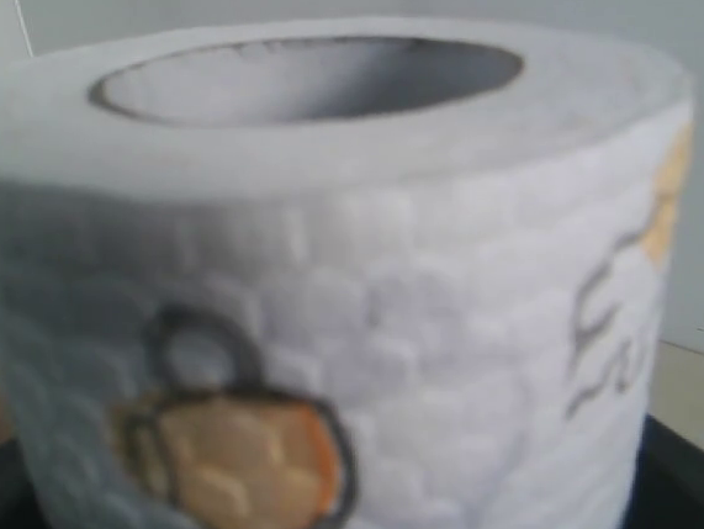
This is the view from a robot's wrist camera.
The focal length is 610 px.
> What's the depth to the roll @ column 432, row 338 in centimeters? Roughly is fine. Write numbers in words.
five centimetres
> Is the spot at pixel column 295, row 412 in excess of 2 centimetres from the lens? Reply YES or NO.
YES
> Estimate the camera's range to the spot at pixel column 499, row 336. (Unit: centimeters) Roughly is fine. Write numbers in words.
five centimetres
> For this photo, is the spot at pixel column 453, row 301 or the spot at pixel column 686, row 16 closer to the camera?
the spot at pixel column 453, row 301
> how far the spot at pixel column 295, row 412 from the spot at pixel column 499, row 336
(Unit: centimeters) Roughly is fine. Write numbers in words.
two centimetres
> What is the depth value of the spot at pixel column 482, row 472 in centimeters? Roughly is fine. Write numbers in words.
six centimetres
